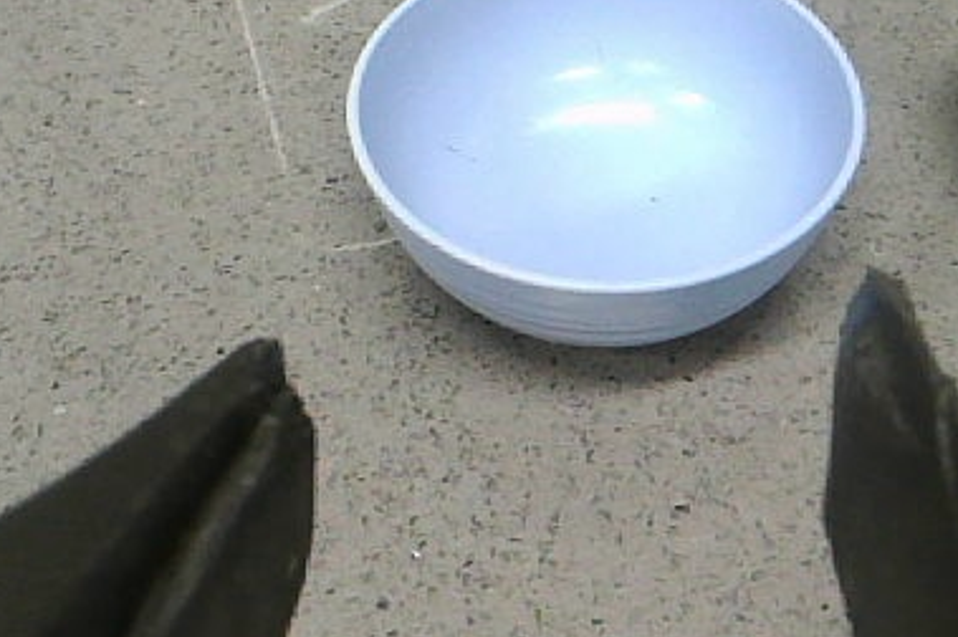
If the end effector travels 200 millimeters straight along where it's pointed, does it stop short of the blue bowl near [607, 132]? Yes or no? Yes.
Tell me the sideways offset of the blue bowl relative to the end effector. Right by 8 millimeters.
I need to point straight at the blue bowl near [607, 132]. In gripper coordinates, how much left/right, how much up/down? Right by 8 millimeters; down by 51 millimeters.
